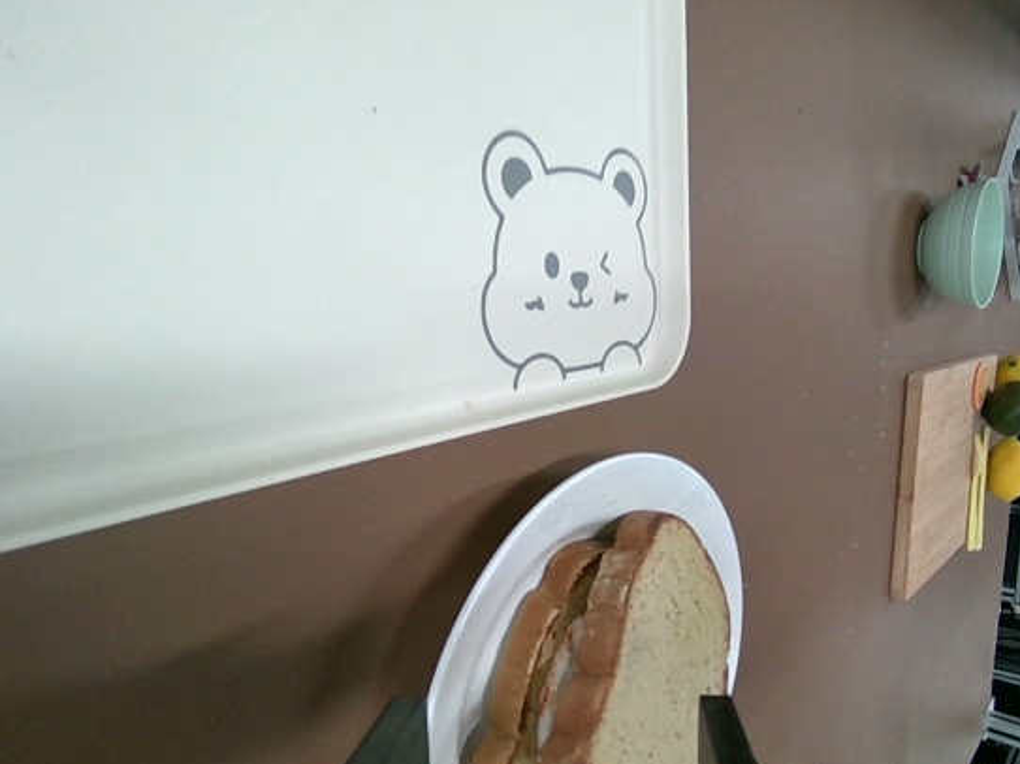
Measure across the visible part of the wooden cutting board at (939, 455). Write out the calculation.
Real size: about 24.5 cm
Edge pixels: (921, 585), (953, 364)
Apparent size = sqrt((953 - 921)^2 + (585 - 364)^2) = 223 px
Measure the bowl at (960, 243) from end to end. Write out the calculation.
Real size: about 10.5 cm
Edge pixels: (960, 189), (960, 303)
Apparent size = 303 - 189 = 114 px
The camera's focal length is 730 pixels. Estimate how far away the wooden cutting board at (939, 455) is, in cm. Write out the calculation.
Distance from the camera = focal length * real size / apparent size = 730 * 24.5 / 223 = 80.2 cm
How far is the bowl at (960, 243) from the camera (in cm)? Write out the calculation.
Distance from the camera = focal length * real size / apparent size = 730 * 10.5 / 114 = 67.2 cm
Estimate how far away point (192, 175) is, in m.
0.196
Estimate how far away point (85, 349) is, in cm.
18.1
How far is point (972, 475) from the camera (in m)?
0.923
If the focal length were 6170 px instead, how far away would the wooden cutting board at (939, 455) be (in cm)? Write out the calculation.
Distance from the camera = focal length * real size / apparent size = 6170 * 24.5 / 223 = 677.9 cm
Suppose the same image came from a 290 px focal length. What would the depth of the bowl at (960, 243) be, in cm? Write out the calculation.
Distance from the camera = focal length * real size / apparent size = 290 * 10.5 / 114 = 26.7 cm
